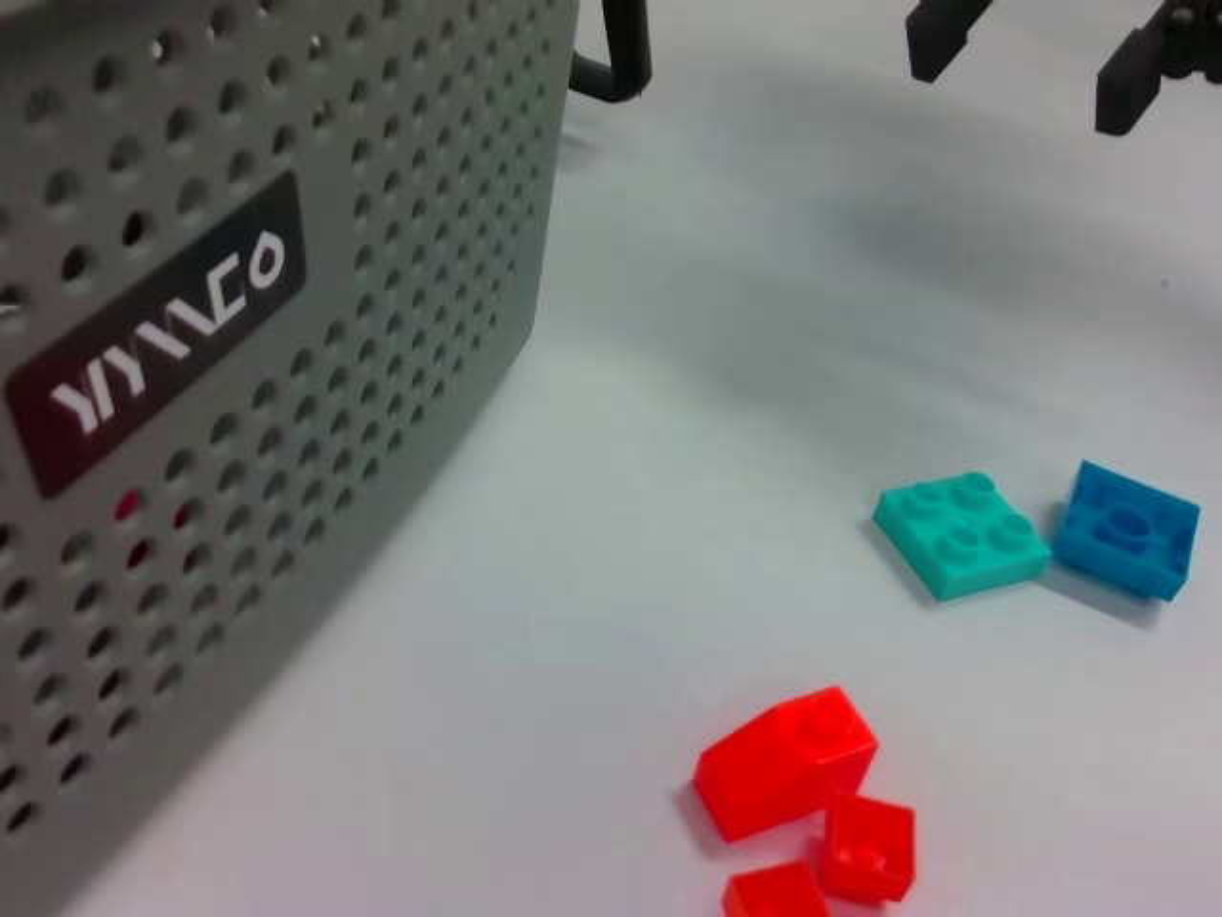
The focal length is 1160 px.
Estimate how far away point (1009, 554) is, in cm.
29.0
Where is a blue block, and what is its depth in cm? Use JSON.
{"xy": [1131, 528], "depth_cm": 30.3}
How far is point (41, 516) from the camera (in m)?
0.154
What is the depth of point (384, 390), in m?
0.234
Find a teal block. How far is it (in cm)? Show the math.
Position in the image: (963, 532)
Endpoints: (921, 482), (1002, 586)
Span in pixels = sqrt((1002 - 921)**2 + (586 - 482)**2) = 132 px
Real span ~ 3.2 cm
Depth = focal length * real span / span in pixels = 1160 * 3.2 / 132 = 28.1 cm
